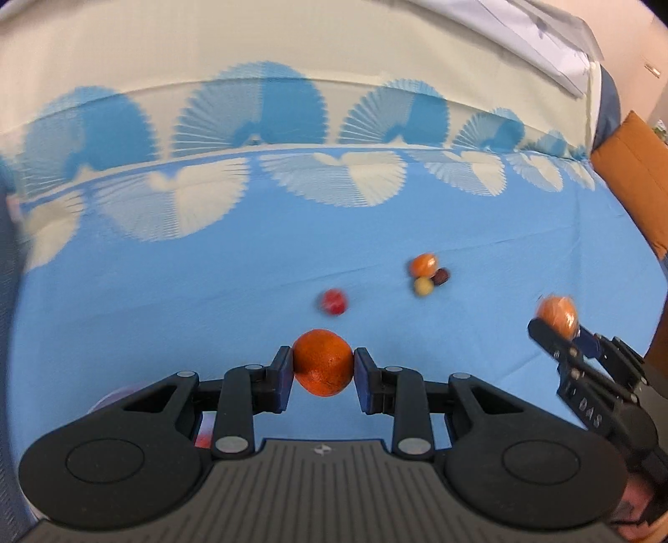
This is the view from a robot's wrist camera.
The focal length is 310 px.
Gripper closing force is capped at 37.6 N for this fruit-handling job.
Which of these two is further from the camera: the plastic-wrapped orange at pixel (557, 312), the yellow fruit at pixel (423, 286)?
Answer:
the yellow fruit
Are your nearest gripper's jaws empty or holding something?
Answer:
They are holding a round orange fruit between them.
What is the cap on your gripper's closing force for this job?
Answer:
The closing force is capped at 37.6 N.
Straight-line distance, the yellow fruit at pixel (423, 286) to the dark red fruit at pixel (441, 276)?
Answer:
3.8cm
Of the blue cloth at pixel (208, 292) and the surface at (120, 411), which sits deeper in the scene?
Answer:
the blue cloth at pixel (208, 292)
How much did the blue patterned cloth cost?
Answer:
Can't tell from the photo.
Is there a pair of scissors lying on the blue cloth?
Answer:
No, there isn't.
Say the depth of the dark red fruit at pixel (441, 276).
Answer:
41.8cm
